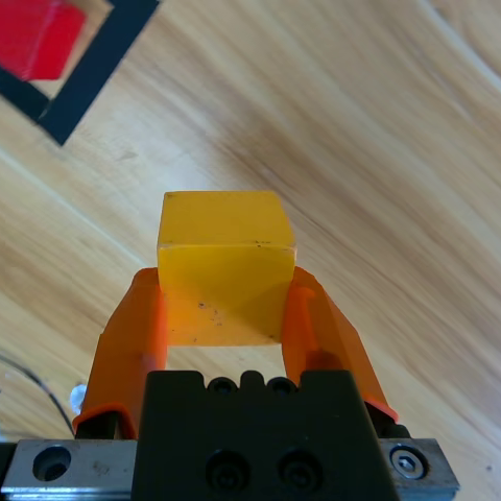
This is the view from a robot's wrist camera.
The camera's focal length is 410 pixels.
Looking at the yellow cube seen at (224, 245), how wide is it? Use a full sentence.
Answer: The span of the yellow cube seen at (224, 245) from edge to edge is 4.1 cm.
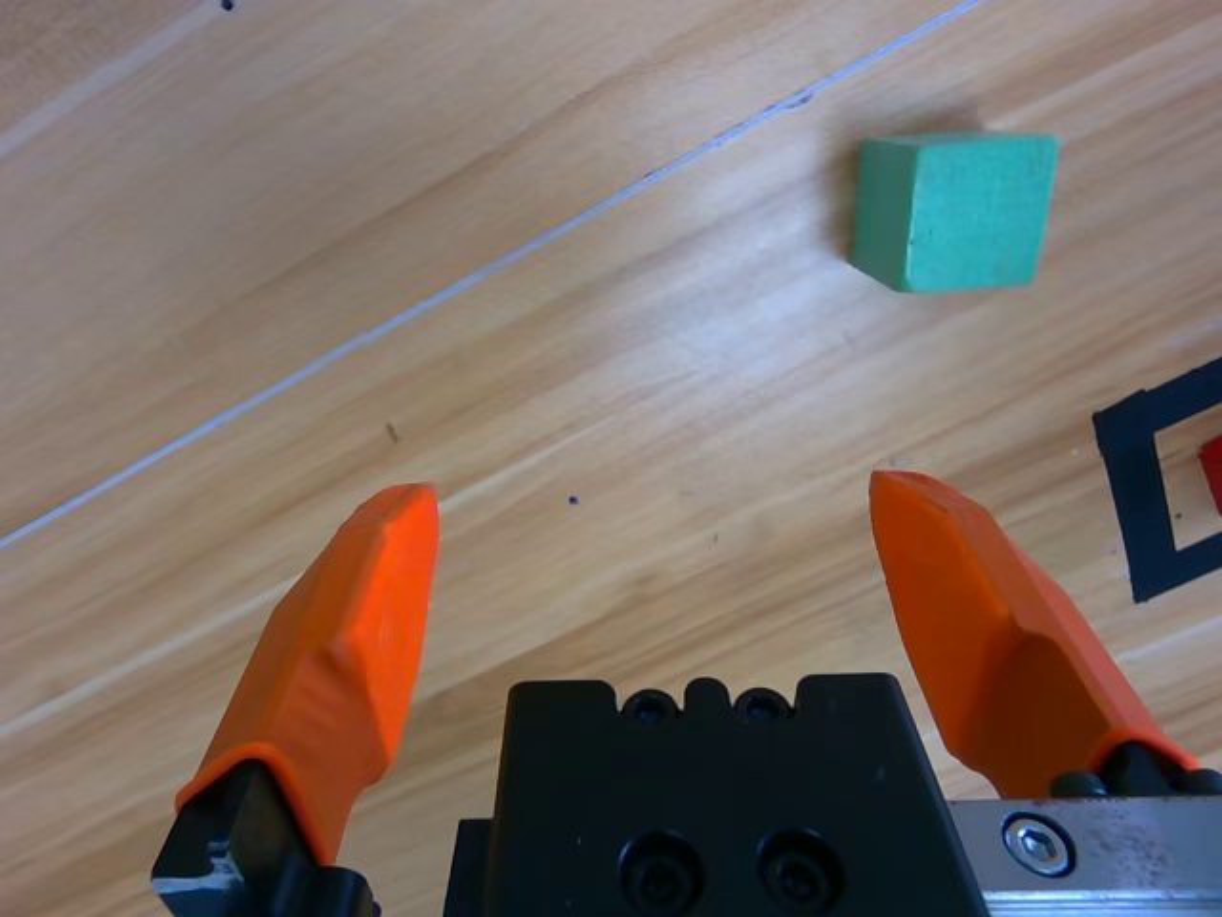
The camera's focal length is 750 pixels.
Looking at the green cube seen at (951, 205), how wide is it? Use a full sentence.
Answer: The span of the green cube seen at (951, 205) from edge to edge is 5.3 cm.
